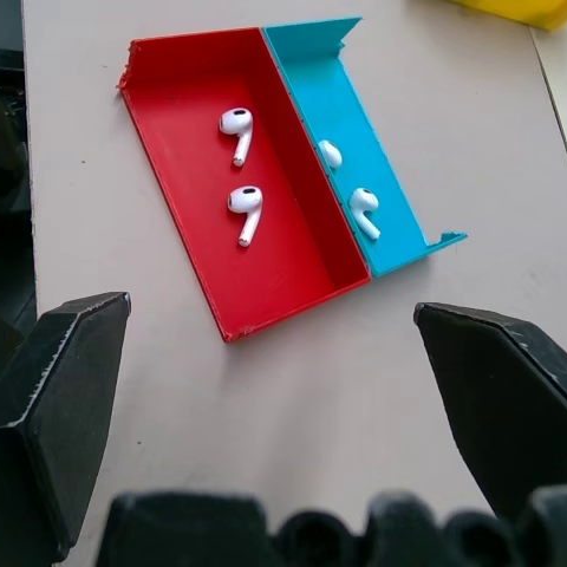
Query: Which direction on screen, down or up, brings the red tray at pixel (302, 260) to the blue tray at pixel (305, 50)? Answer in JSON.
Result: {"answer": "up"}
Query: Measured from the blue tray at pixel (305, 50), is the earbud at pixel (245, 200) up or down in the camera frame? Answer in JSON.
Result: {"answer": "down"}
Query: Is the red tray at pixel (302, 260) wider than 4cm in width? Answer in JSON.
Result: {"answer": true}
